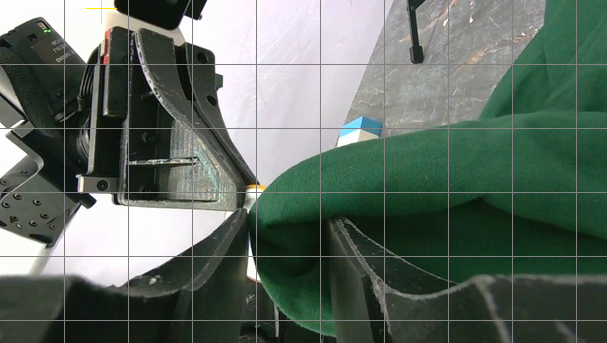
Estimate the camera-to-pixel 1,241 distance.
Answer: 28.0 cm.
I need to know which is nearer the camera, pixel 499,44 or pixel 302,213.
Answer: The nearer one is pixel 302,213.
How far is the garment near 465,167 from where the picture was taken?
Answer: I'd say 12.4 cm.
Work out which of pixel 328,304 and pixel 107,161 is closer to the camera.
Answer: Pixel 328,304, it seems.
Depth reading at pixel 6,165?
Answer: Roughly 57.9 cm from the viewpoint.
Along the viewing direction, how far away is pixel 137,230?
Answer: Maybe 66.4 cm.
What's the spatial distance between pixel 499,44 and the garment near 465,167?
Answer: Straight line: 27.5 cm.
